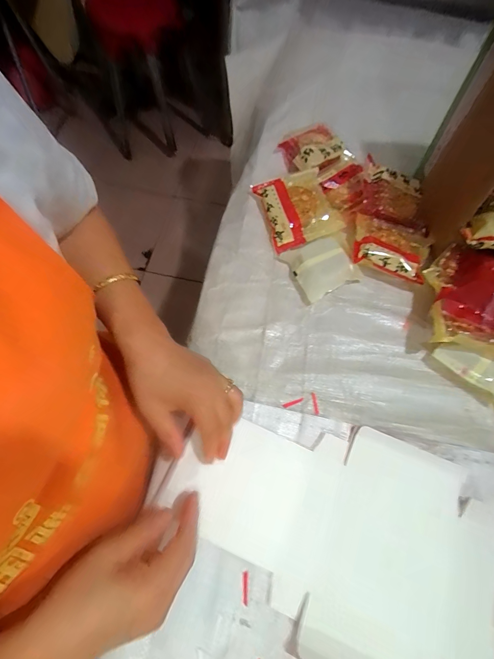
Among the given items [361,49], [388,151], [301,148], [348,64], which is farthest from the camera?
[348,64]

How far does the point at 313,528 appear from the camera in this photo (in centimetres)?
35.1

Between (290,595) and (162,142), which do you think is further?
(162,142)

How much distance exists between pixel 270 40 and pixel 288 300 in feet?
3.446

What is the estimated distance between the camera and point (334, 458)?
0.374 meters

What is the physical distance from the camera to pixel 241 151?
717 millimetres

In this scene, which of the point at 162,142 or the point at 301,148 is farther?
the point at 162,142

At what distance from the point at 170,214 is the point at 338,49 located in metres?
0.879

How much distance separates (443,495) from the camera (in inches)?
13.78

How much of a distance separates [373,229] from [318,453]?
34.3 cm

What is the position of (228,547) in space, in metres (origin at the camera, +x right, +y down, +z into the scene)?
(-0.019, 0.226, 0.333)

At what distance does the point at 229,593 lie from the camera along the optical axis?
1.044 feet

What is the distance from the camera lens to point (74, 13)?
124.9cm

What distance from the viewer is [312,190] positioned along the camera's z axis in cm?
51.0

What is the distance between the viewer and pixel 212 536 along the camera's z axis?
336mm

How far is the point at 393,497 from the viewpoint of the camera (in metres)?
0.357

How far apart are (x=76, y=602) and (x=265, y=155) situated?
638 millimetres

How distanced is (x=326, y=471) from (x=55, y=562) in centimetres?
27.3

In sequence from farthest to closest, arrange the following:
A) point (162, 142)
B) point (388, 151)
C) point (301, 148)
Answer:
point (162, 142), point (388, 151), point (301, 148)

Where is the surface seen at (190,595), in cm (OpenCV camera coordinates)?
(-5.6, 26.3, 31.6)

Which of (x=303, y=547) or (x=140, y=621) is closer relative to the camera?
(x=140, y=621)

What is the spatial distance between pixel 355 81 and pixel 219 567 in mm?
1110

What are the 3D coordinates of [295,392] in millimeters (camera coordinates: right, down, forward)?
(62, 81, 409)
